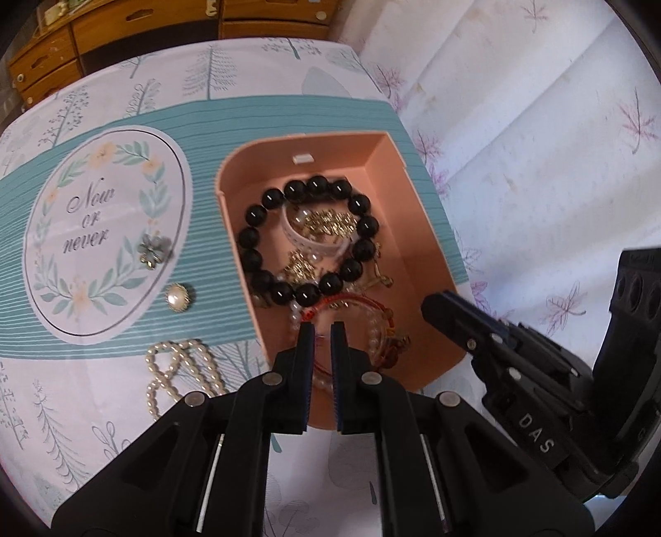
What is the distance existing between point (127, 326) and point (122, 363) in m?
0.028

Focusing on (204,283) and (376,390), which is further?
(204,283)

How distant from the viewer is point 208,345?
0.149 metres

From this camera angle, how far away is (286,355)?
0.093 m

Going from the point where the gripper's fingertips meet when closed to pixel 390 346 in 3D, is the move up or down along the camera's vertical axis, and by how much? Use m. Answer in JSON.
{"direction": "down", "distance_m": 0.022}

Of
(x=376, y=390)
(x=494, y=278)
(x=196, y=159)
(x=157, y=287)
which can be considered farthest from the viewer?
(x=494, y=278)

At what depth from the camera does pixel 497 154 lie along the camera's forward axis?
0.796 ft

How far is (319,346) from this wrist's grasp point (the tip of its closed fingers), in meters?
0.044

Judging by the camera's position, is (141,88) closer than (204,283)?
No

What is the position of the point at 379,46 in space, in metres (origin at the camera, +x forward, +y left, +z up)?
(0.402, -0.121, 0.471)

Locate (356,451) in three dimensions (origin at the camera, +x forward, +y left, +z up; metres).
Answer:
(0.150, -0.024, -0.145)

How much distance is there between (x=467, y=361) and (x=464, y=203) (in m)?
0.225

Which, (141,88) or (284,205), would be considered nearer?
(284,205)

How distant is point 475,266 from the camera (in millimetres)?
358

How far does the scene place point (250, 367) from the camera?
0.498 ft

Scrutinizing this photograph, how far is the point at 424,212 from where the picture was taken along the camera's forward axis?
166mm

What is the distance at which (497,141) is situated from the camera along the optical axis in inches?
9.55

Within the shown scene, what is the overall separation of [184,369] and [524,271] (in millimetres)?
407

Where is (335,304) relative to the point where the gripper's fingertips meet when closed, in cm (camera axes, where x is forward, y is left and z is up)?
(3.9, -0.8, 0.5)

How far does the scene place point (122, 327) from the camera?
0.133 meters

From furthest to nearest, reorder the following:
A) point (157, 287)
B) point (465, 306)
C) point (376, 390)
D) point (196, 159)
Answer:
point (196, 159) > point (157, 287) > point (465, 306) > point (376, 390)

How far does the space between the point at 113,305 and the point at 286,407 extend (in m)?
0.156

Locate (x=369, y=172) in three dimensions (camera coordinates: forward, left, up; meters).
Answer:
(0.216, -0.040, 0.079)

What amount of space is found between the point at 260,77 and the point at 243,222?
19.3cm

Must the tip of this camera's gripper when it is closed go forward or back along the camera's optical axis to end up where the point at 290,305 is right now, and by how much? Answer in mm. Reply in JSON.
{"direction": "forward", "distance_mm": 38}

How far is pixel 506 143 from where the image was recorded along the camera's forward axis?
0.744 ft

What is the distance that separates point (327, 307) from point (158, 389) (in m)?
0.135
